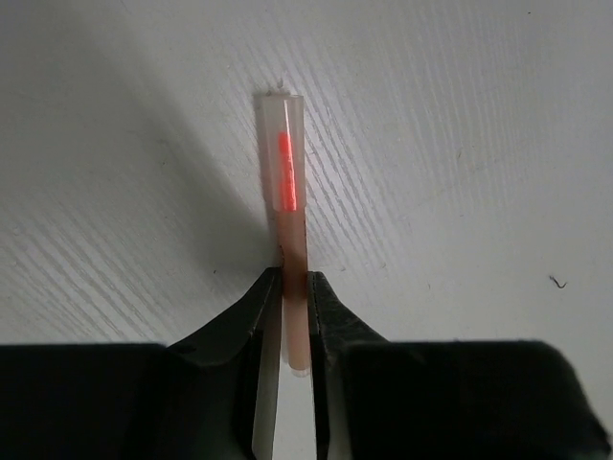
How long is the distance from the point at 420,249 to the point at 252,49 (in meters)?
0.109

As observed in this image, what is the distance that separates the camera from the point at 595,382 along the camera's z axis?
282mm

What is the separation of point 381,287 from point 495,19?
11.6cm

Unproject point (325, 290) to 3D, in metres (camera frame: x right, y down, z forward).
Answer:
(0.005, 0.017, 0.114)

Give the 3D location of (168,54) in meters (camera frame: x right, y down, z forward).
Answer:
(-0.041, -0.053, 0.109)

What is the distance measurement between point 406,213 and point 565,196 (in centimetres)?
9.5

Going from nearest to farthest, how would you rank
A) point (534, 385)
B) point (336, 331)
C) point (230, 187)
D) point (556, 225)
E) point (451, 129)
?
point (534, 385), point (336, 331), point (230, 187), point (451, 129), point (556, 225)

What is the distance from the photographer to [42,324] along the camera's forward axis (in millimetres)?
128

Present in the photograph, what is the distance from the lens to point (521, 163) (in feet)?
0.559

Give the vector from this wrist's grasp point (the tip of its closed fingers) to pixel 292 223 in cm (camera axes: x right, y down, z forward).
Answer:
(0.0, -2.1, -1.0)

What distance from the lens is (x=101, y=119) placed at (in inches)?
4.32

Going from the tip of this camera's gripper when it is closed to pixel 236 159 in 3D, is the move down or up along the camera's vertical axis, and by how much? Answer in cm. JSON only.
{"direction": "up", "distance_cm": 4.2}

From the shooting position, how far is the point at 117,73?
0.107 m

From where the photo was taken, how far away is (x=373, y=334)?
82 mm

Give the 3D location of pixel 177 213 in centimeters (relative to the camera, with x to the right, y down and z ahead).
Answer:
(-4.5, -0.8, 12.8)

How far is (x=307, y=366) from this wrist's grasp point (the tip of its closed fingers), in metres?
0.048

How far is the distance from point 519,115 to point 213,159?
0.426ft

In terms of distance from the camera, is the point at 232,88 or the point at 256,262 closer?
the point at 232,88

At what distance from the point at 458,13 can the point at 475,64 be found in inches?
0.79

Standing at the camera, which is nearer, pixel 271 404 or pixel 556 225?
pixel 271 404

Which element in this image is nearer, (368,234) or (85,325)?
(85,325)

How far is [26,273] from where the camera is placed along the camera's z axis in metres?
0.120

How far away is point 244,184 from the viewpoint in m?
0.132

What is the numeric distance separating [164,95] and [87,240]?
5.3 centimetres

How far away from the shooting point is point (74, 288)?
127 mm

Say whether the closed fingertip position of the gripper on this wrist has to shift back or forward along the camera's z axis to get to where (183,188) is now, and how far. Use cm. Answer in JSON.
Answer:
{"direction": "back", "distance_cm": 2.4}

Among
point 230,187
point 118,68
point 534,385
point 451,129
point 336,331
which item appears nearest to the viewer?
point 534,385
